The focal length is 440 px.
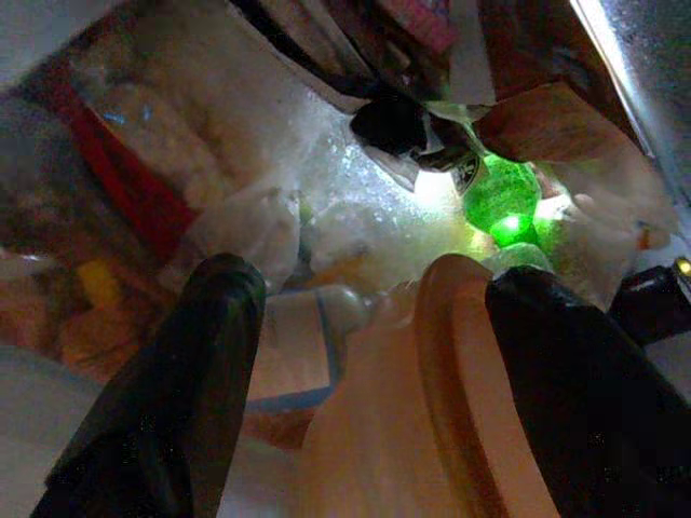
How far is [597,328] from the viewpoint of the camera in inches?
2.79

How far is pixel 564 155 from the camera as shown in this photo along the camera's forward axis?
30.1 cm

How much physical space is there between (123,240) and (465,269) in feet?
0.862

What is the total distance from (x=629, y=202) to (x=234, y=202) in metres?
0.315

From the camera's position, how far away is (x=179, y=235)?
32.1cm

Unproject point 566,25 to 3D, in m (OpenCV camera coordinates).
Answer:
(0.137, -0.146, 0.270)

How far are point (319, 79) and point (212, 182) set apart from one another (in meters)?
0.119

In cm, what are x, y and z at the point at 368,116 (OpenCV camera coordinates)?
(1.4, -9.2, 28.3)

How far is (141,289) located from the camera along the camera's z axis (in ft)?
0.988

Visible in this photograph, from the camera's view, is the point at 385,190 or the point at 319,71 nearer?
the point at 319,71

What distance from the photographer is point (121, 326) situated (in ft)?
0.912

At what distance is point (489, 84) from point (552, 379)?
0.236 metres

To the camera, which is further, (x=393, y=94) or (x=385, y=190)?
(x=385, y=190)

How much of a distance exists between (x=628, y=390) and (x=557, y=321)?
0.051 feet

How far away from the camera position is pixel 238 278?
8.4cm

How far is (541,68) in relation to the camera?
0.826ft

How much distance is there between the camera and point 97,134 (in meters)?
0.284

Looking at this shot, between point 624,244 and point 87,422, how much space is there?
1.424 feet

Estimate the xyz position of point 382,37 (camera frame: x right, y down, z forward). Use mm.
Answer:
(21, -133, 260)

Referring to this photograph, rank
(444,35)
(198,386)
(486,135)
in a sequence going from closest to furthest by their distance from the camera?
(198,386), (444,35), (486,135)

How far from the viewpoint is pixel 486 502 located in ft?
0.270

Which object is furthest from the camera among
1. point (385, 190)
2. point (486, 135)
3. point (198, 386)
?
point (385, 190)

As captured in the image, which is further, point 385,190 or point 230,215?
point 385,190
